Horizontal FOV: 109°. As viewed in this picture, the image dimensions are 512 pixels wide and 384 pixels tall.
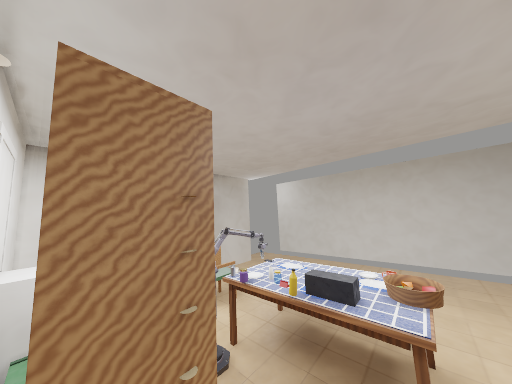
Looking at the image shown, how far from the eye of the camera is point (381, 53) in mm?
1468

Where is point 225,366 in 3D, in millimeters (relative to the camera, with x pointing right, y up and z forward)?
(-293, -1676, 1765)

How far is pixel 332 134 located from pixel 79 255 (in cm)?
321.6

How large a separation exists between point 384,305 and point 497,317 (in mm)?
2519

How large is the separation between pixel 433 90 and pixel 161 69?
272.3 cm

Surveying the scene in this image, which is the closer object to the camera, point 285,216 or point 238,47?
point 238,47

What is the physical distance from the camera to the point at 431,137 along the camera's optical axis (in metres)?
3.31

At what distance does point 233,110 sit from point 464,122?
346.2 cm

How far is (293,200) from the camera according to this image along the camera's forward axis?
23.429 feet

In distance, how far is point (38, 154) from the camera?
2.88 meters

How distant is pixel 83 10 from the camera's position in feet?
3.52

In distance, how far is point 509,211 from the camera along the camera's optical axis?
3754 mm

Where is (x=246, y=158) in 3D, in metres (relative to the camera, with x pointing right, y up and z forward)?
(-0.208, 0.734, 4.024)

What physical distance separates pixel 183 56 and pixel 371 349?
3280 millimetres

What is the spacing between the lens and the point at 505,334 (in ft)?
6.79

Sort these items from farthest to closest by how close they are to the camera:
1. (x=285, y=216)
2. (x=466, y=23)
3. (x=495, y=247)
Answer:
(x=285, y=216)
(x=495, y=247)
(x=466, y=23)

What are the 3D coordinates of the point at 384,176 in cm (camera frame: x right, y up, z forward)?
(364.7, 44.0, 521.4)

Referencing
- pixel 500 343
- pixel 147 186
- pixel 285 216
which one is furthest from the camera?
pixel 285 216

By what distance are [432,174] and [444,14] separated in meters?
4.66

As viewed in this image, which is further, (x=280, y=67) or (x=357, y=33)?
(x=280, y=67)

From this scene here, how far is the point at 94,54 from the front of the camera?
4.456ft

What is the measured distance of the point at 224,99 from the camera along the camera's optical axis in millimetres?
1954

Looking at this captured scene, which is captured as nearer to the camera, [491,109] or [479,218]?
[491,109]
